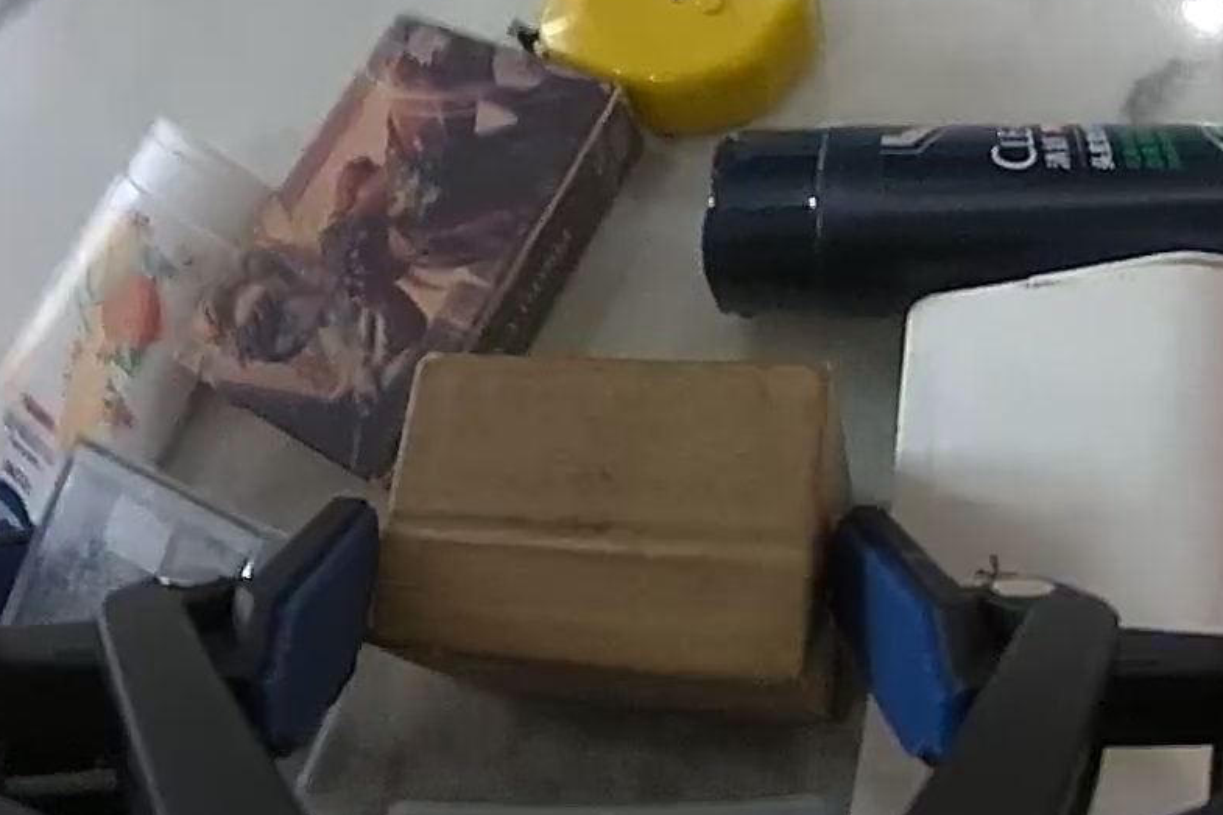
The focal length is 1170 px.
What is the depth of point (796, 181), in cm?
18.4
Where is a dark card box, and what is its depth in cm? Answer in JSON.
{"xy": [451, 192], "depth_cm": 21.2}
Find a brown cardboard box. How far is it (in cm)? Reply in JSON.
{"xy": [623, 522], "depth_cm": 13.8}
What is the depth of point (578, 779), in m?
0.184
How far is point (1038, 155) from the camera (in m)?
0.176
